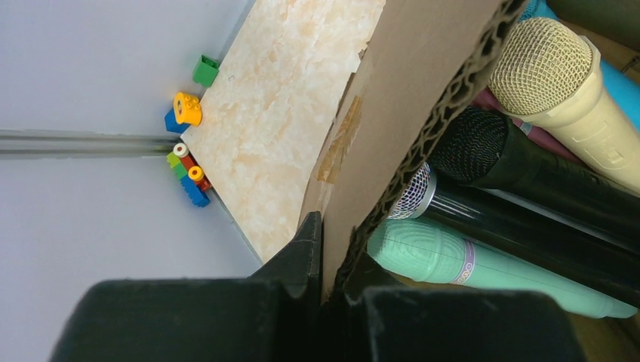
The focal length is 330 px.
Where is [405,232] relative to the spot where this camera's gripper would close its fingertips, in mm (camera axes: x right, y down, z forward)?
(54, 15, 70)

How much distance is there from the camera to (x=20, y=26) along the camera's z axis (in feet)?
1.282

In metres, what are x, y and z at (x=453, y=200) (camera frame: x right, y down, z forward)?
(0.082, 0.012, 0.207)

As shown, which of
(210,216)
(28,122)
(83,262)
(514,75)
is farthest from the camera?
(210,216)

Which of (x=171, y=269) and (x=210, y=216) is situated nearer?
(x=171, y=269)

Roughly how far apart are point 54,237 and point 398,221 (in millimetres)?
473

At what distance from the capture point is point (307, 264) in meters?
0.088

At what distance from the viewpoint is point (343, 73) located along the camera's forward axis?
0.450 m

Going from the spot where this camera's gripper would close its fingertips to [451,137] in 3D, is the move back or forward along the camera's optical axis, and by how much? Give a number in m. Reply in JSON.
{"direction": "forward", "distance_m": 0.047}

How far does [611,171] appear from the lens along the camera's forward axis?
201mm

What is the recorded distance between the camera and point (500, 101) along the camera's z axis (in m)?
0.187

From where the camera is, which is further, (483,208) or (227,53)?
(227,53)

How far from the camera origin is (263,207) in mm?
550

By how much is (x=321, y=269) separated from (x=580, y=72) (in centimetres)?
17.0

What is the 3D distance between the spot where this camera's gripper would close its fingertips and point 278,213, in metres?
0.395

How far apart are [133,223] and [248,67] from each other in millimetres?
319

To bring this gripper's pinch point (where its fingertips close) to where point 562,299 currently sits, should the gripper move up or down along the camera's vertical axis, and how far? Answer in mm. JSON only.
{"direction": "down", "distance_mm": 72}

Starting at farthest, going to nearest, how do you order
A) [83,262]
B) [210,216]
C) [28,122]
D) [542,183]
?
[210,216], [28,122], [83,262], [542,183]

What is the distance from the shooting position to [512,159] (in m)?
0.184

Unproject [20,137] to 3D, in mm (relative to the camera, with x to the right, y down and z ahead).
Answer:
(-451, -64, 478)

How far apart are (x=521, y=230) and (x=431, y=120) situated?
0.188 meters

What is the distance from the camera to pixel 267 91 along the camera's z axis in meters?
0.526

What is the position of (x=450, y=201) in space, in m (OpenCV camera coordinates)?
(0.079, 0.013, 0.206)

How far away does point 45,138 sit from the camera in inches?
19.74

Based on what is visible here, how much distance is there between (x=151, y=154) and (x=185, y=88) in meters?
0.154

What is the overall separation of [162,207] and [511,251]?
0.560 meters

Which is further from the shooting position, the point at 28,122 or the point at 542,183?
the point at 28,122
